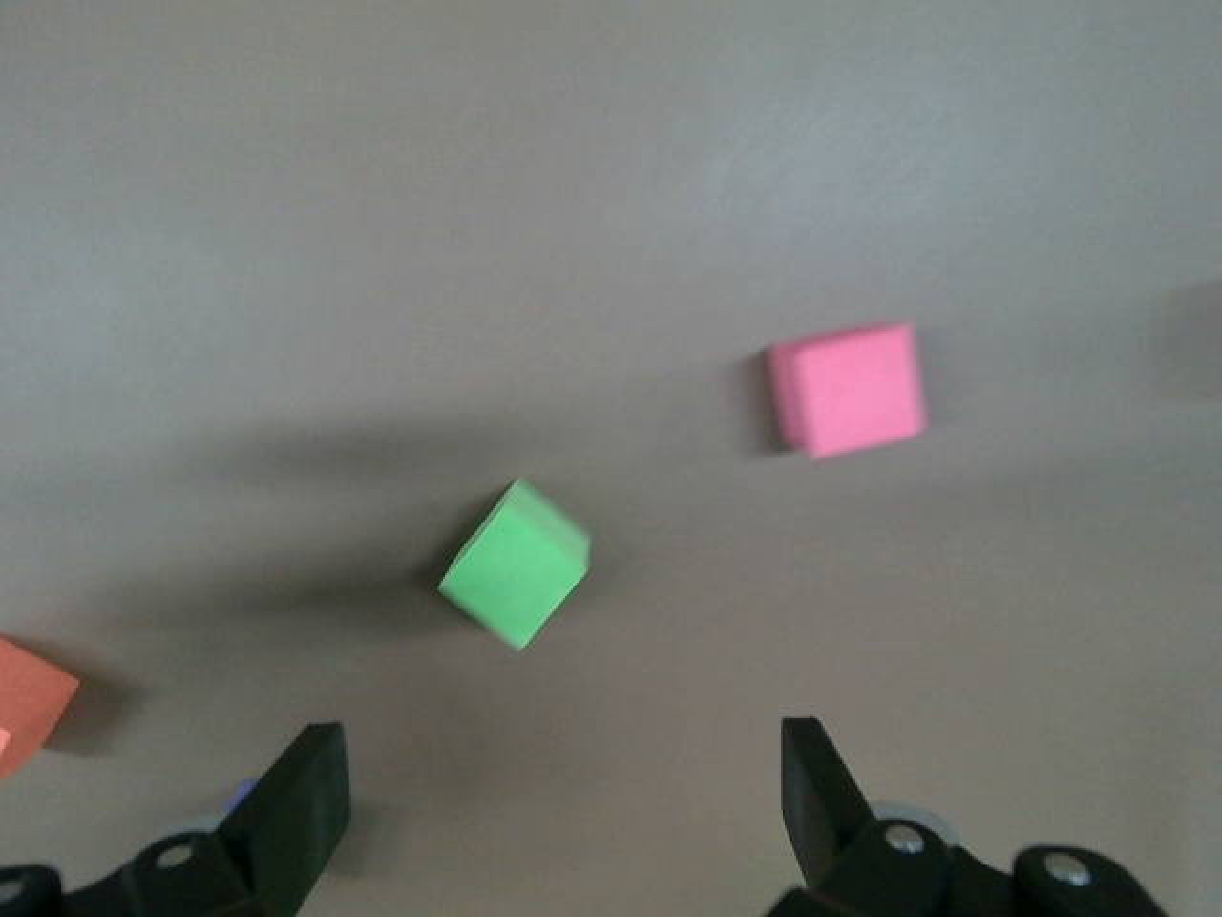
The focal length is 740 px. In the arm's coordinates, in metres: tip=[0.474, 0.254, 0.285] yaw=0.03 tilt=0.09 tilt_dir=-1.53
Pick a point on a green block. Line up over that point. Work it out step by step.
Green block: pixel (524, 558)
Where the gripper would land: (592, 460)
Gap right in the picture ≈ -0.036 m
Gap up in the picture ≈ -0.040 m
Picture right, in the arm's axes = (cos(yaw), sin(yaw)) = (cos(0.03), sin(0.03)) = (1.000, 0.030)
Picture up, in the arm's axes = (-sin(yaw), cos(yaw)) = (-0.030, 1.000)
Move = gap right × picture right + gap up × picture up = -0.036 × (1.000, 0.030) + (-0.040) × (-0.030, 1.000) = (-0.035, -0.041) m
Goal = tip + move = (0.474, 0.254) + (-0.035, -0.041) = (0.439, 0.213) m
Length of the move = √((-0.035)² + (-0.041)²) = 0.054 m
Already lined up (within 0.02 m)? 0.054 ≥ 0.02, so no
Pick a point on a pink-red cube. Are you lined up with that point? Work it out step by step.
Pink-red cube: pixel (846, 386)
Where the gripper would land: (592, 460)
Gap right in the picture ≈ 0.136 m
Gap up in the picture ≈ 0.049 m
Picture right, in the arm's axes = (cos(yaw), sin(yaw)) = (cos(0.03), sin(0.03)) = (1.000, 0.030)
Picture up, in the arm's axes = (-sin(yaw), cos(yaw)) = (-0.030, 1.000)
Move = gap right × picture right + gap up × picture up = 0.136 × (1.000, 0.030) + 0.049 × (-0.030, 1.000) = (0.135, 0.053) m
Goal = tip + move = (0.474, 0.254) + (0.135, 0.053) = (0.609, 0.307) m
Length of the move = √(0.135² + 0.053²) = 0.145 m
Lined up (within 0.02 m)? 0.145 ≥ 0.02, so no
